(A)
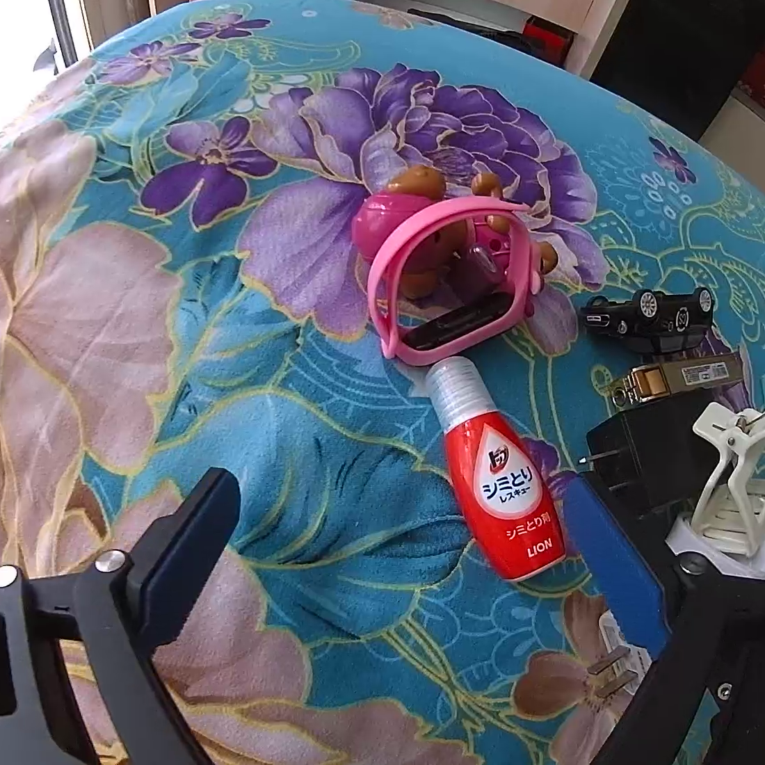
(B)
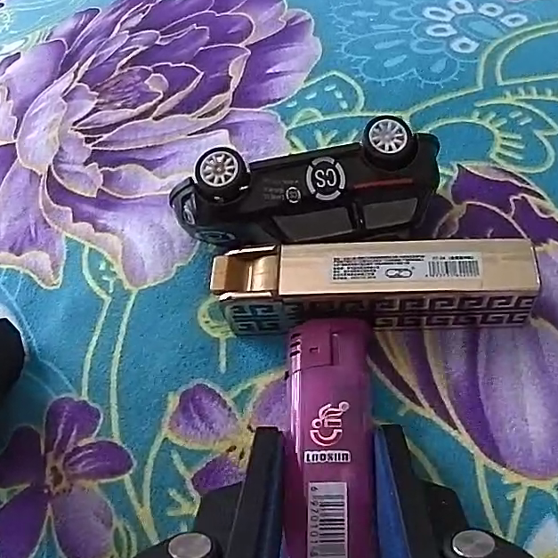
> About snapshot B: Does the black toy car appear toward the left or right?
Right
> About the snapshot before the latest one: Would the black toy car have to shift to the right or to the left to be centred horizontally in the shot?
Left
